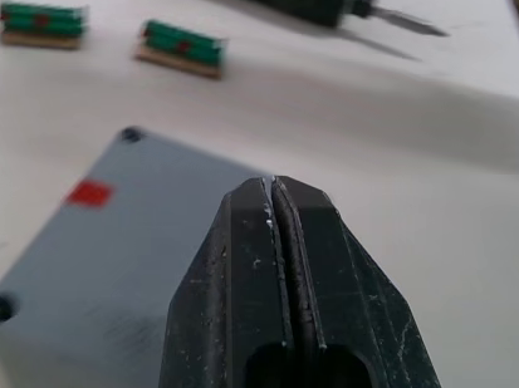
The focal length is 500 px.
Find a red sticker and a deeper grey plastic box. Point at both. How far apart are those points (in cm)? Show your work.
Red sticker: at (91, 192), depth ≈ 14.5 cm
Deeper grey plastic box: at (74, 318), depth ≈ 11.7 cm
Offset in the image plane ≈ 2.8 cm
Depth offset = 14.5 − 11.7 = 2.8 cm
Straight-line distance = √(offset in the image plane² + depth offset²) = √(2.8² + 2.8²) = 4.0 cm
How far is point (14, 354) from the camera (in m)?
0.118
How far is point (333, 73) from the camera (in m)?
0.312
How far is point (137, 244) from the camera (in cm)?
13.5
